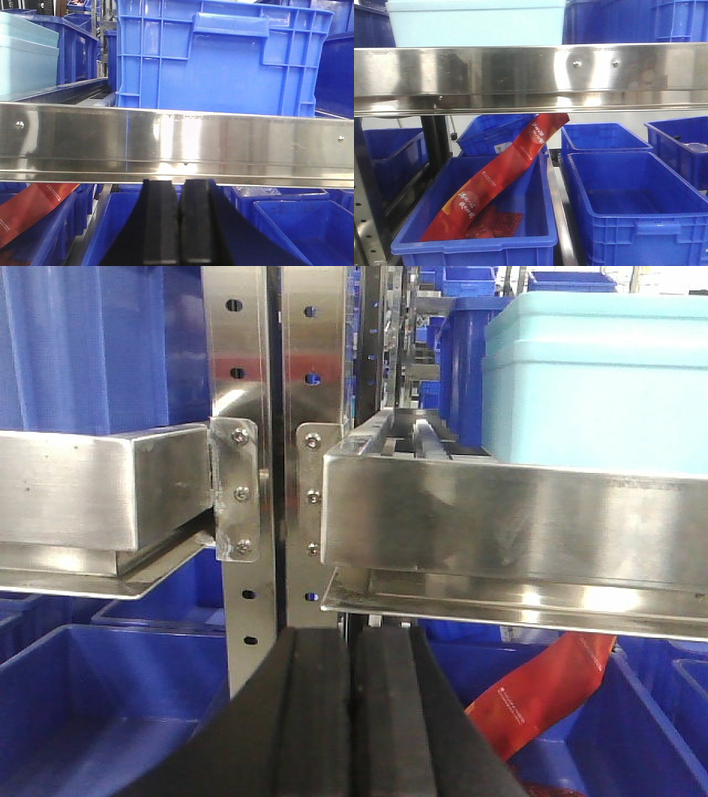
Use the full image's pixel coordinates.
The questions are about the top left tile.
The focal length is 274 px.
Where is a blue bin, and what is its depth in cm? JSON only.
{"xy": [221, 61], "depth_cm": 39.5}
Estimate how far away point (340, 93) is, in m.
0.578
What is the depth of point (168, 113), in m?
0.340
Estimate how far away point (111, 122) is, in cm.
33.4
